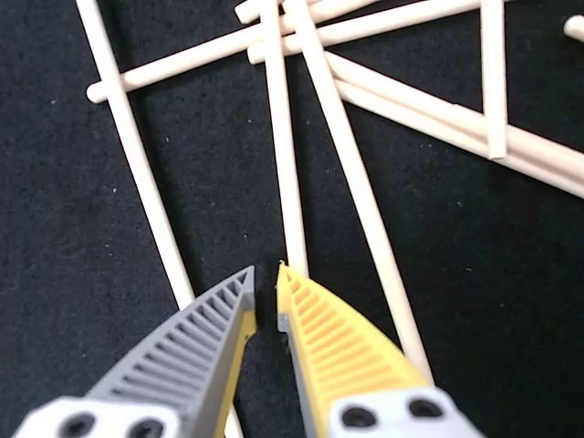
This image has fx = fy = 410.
[INFO] depth reading for the chopstick at (283, 172): 4.9 inches
[INFO] depth diff the spot at (338, 46) - the spot at (336, 335): 1.4 inches
[INFO] the spot at (547, 307) depth: 4.7 inches
[INFO] distance camera to the spot at (560, 44): 4.8 inches
